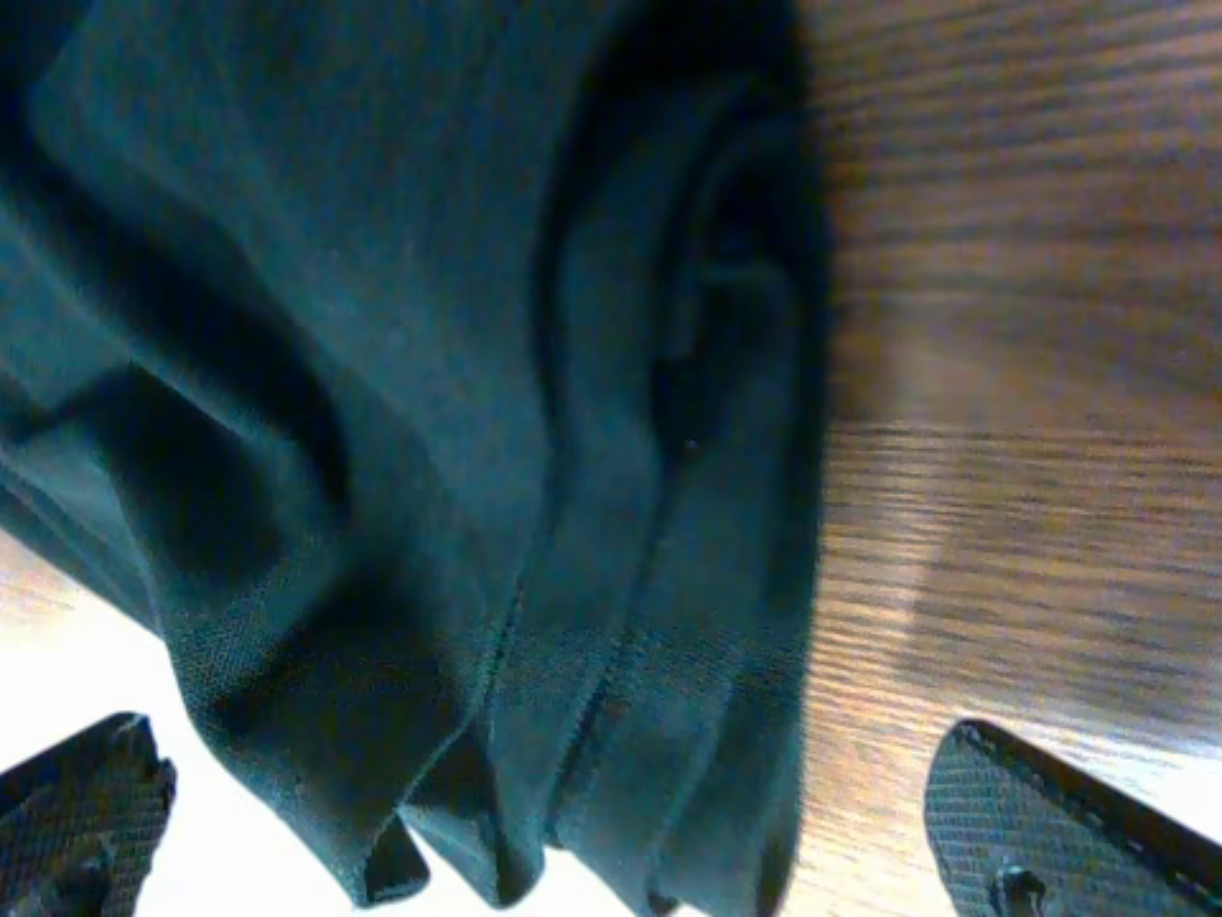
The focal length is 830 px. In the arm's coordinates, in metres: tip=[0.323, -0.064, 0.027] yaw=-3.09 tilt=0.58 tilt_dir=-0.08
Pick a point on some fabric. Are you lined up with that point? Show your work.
Fabric: at (327, 332)
Where the gripper would land: (650, 651)
Error right in the image ≈ -0.053 m
Error up in the image ≈ 0.040 m
Image right, in the arm's axes = (cos(yaw), sin(yaw)) = (cos(-3.09), sin(-3.09)) = (-0.999, -0.052)
Image up, in the arm's axes = (-sin(yaw), cos(yaw)) = (0.052, -0.999)
Move = error right × image right + error up × image up = -0.053 × (-0.999, -0.052) + 0.040 × (0.052, -0.999) = (0.055, -0.037) m
Target = tip + move = (0.323, -0.064) + (0.055, -0.037) = (0.378, -0.101) m
Length of the move = √(0.055² + (-0.037)²) = 0.066 m
Lined up (within 0.02 m)? 0.066 ≥ 0.02, so no
